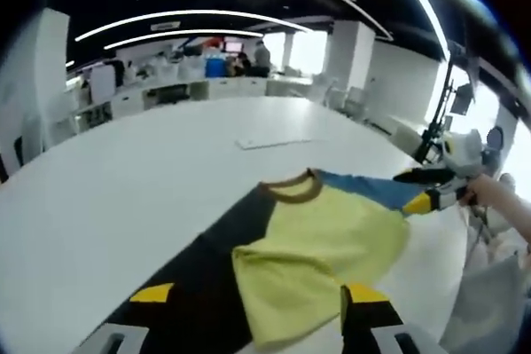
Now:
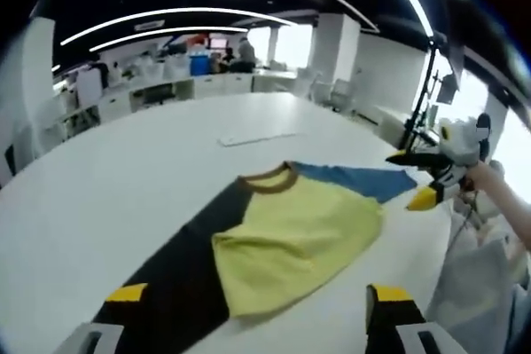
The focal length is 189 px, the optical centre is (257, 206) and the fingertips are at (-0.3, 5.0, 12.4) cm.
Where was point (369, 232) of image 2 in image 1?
[393, 248]
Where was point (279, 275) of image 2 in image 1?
[307, 295]
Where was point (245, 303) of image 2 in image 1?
[270, 327]
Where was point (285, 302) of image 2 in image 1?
[311, 326]
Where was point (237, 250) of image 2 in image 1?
[260, 267]
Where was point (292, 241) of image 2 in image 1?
[319, 257]
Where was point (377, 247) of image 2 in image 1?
[401, 264]
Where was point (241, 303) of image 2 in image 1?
[266, 328]
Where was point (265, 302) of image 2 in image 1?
[292, 326]
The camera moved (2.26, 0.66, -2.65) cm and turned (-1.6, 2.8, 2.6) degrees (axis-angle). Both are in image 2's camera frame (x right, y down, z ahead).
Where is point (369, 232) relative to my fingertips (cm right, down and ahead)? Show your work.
Match in image 1: (393, 248)
Lens distortion: too large to triangulate
Depth by eye ≈ 29.2 cm
Right of the camera ≈ 19.9 cm
Down from the camera ≈ 4.6 cm
From the fingertips = (right, down, depth) − fingertips = (19.9, 4.6, 29.2) − (-0.3, 5.0, 12.4) = (20.2, -0.4, 16.8) cm
Between the fingers? no
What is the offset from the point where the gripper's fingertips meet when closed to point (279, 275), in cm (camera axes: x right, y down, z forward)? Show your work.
Match in image 1: (307, 295)
Lens distortion: too large to triangulate
Depth by eye ≈ 22.5 cm
Right of the camera ≈ 2.7 cm
Down from the camera ≈ 8.6 cm
From the fingertips = (right, down, depth) − fingertips = (2.7, 8.6, 22.5) − (-0.3, 5.0, 12.4) = (3.0, 3.6, 10.1) cm
Between the fingers? no
